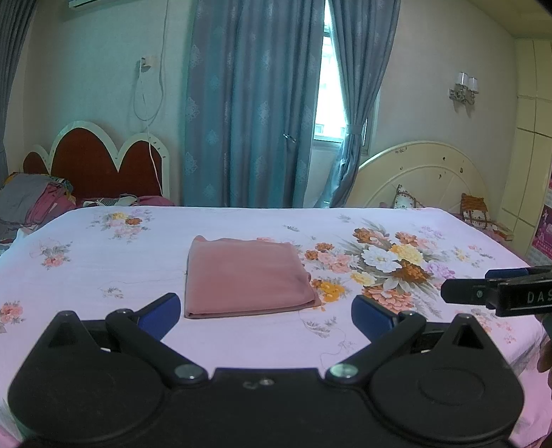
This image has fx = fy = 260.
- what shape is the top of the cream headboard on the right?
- a rounded arch
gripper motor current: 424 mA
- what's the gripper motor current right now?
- the gripper motor current is 424 mA.
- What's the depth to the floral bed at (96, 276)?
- 0.46 meters
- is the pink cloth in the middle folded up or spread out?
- it's folded up into a neat, roughly flat bundle.
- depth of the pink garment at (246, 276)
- 0.53 meters
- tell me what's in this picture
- a black two-jawed gripper faces a white flowery sheet with a folded pink cloth on it, in a room with blue-grey curtains, two headboards and another black gripper at the right.
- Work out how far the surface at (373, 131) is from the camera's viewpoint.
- 1.78 meters
